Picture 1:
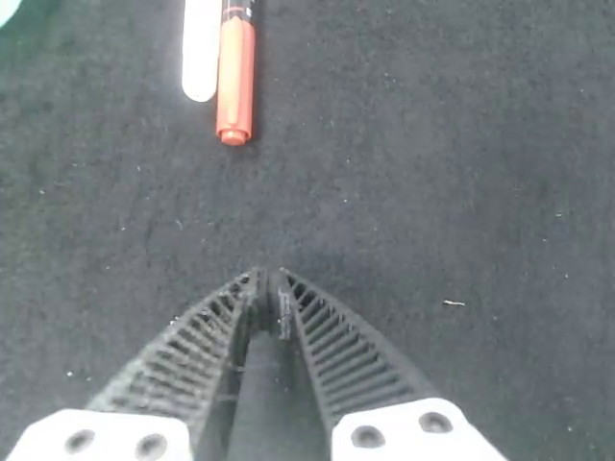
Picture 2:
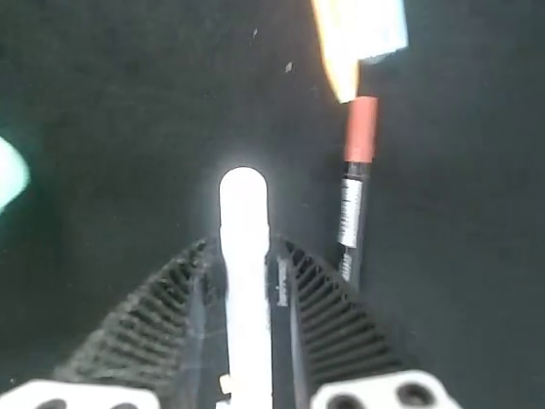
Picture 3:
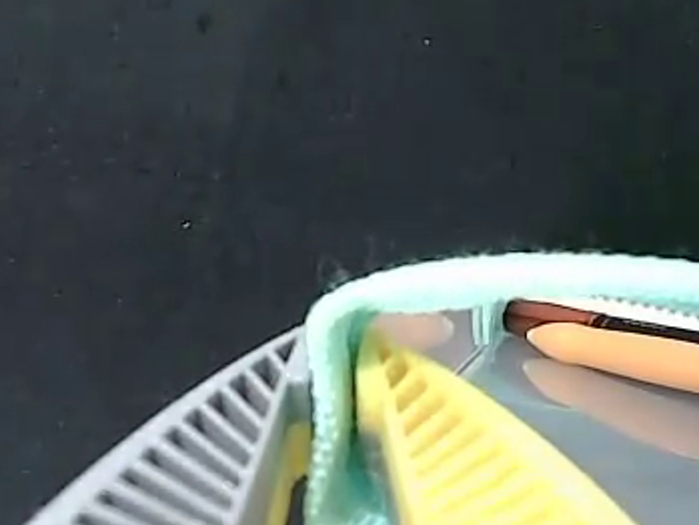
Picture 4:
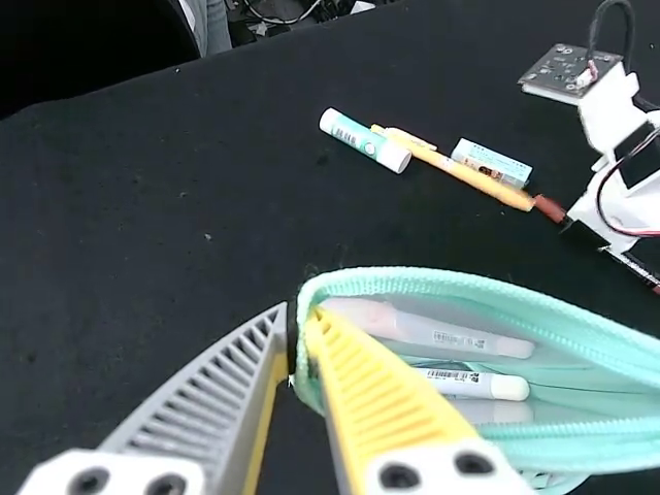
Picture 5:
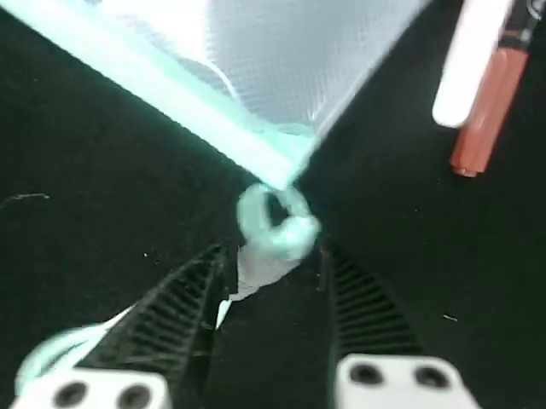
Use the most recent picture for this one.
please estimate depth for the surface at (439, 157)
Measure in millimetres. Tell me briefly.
Estimated at 140 mm.
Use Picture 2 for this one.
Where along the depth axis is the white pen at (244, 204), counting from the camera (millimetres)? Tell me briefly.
I'd estimate 131 mm.
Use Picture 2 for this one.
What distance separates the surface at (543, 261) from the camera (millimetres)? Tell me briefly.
Somewhere near 205 mm.
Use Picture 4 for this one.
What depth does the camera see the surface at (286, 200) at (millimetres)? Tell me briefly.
Close to 321 mm.
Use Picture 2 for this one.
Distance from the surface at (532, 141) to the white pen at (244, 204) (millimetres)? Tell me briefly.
Somewhere around 137 mm.
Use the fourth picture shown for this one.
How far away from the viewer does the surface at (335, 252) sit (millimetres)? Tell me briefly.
Somewhere near 307 mm.
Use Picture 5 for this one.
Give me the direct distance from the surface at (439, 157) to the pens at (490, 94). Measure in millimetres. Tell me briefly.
26 mm or so.
